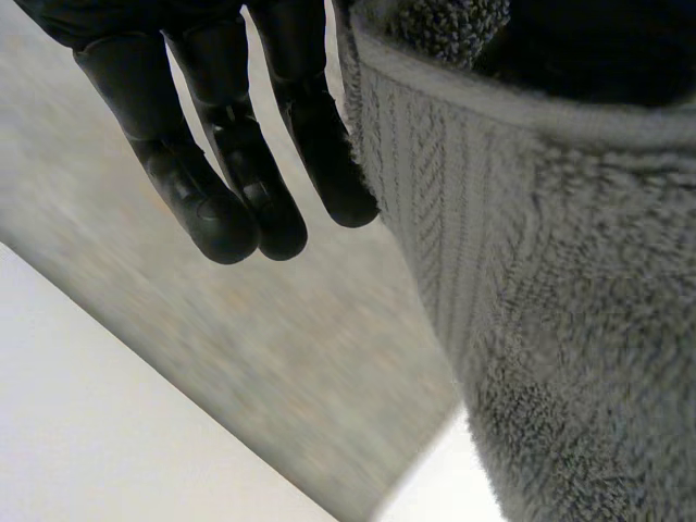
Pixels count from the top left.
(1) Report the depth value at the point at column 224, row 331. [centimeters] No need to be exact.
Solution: 72 centimeters
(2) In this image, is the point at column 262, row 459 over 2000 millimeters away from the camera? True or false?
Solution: false
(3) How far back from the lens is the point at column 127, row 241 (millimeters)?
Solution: 720 millimeters
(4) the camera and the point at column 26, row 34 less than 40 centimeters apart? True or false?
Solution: false
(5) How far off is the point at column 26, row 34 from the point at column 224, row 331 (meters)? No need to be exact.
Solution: 0.62 meters
